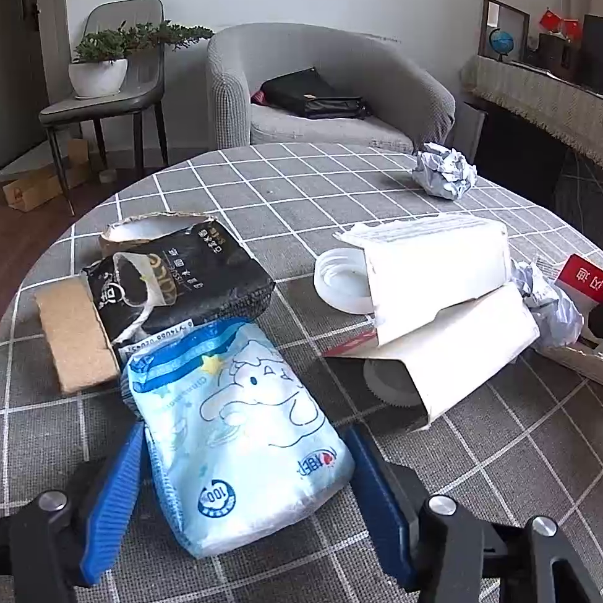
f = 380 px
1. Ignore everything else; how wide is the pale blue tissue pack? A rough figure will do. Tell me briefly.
Best guess: 5 cm.
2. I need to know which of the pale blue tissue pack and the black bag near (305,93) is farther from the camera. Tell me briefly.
The black bag, I'd say.
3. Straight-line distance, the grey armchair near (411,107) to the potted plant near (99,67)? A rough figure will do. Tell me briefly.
I'd say 104 cm.
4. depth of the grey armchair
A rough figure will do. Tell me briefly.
It's roughly 91 cm from the lens.
